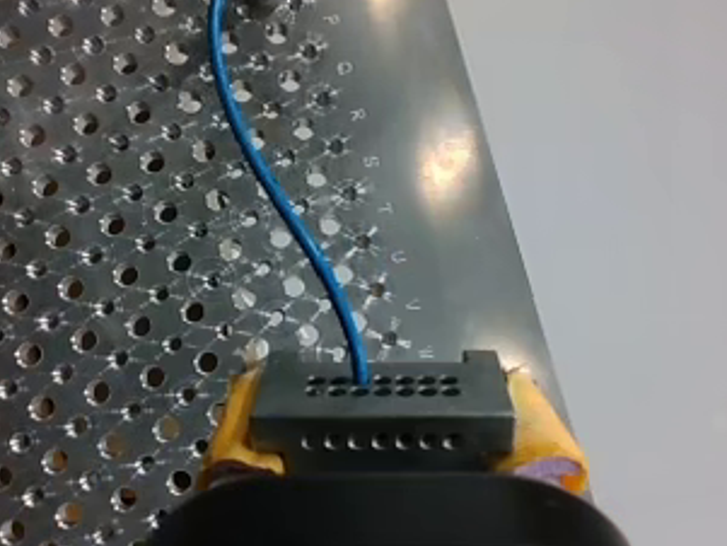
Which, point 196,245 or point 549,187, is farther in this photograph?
point 549,187

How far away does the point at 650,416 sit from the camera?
0.295m

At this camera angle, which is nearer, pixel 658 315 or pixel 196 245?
pixel 196 245

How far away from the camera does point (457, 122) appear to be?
300 mm

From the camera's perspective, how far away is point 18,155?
0.277 m

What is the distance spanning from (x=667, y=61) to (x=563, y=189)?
2.97 inches

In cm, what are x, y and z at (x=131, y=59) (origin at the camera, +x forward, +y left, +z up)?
(28.9, 9.0, 8.3)

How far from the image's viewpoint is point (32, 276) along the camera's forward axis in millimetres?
272

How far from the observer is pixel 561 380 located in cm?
29.2

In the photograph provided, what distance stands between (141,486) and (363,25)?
200mm

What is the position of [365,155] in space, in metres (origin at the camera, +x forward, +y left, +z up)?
(0.293, -0.001, 0.047)

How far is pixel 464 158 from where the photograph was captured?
0.977 feet

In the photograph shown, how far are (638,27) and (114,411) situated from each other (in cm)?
26.7

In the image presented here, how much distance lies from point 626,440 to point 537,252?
0.277ft

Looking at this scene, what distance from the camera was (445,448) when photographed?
10.8 cm

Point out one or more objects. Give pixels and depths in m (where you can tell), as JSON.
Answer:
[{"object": "connector", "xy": [387, 407]}, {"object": "desk", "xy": [37, 288], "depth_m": 0.271}]

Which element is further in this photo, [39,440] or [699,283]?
[699,283]

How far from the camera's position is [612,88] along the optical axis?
0.313m
